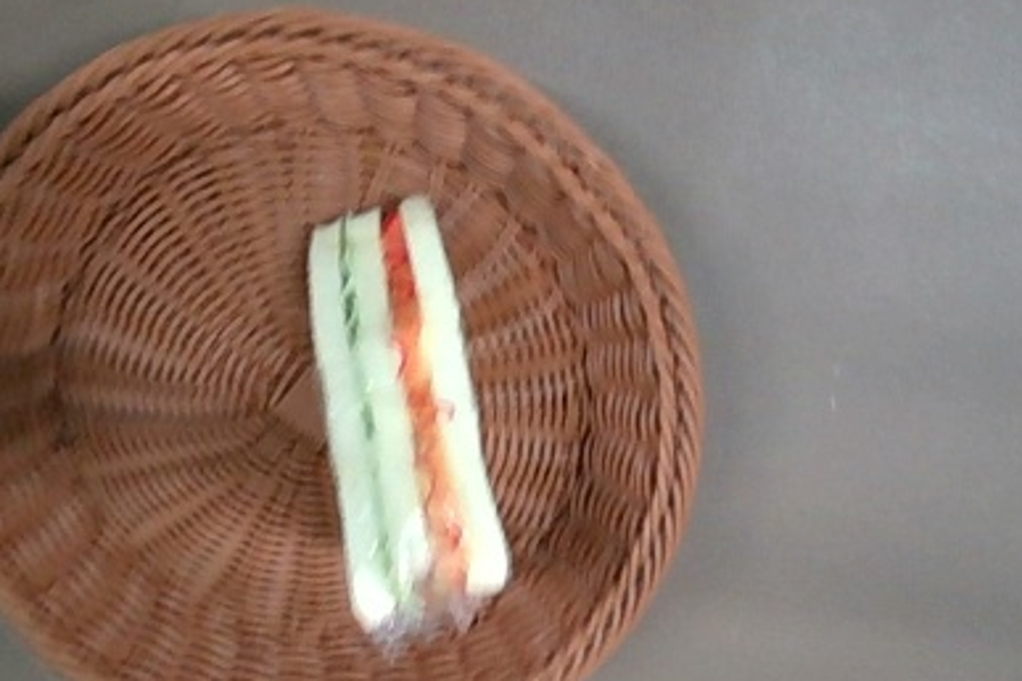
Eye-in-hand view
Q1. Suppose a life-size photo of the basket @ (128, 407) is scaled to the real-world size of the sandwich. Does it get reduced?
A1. yes

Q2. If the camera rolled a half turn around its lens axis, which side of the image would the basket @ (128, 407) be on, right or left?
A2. right

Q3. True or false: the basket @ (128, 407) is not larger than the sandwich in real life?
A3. false

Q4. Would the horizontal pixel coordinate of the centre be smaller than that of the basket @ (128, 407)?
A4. no

